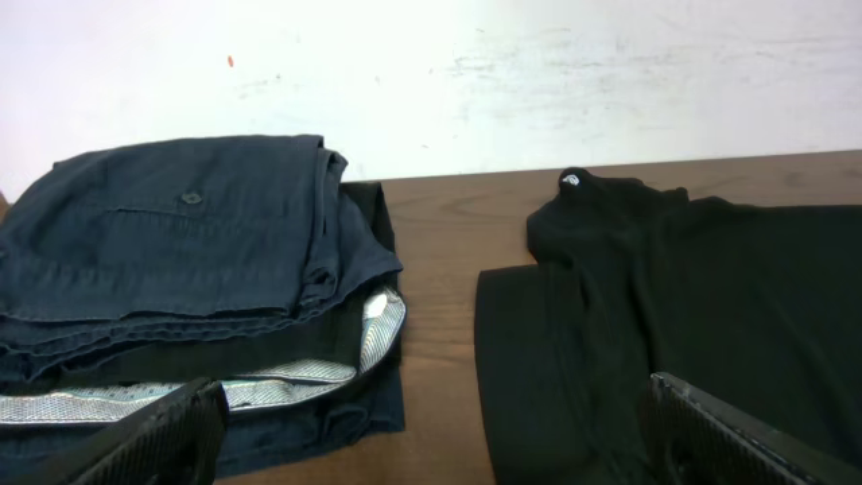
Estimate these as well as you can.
Question: Still short of the black cloth seen at 698,290 after the jaws advance 500 mm straight ahead? Return a boolean.
Answer: false

Question: Is it a move to the right to line the TCP up with the black cloth seen at 698,290? Return a boolean.
Answer: true

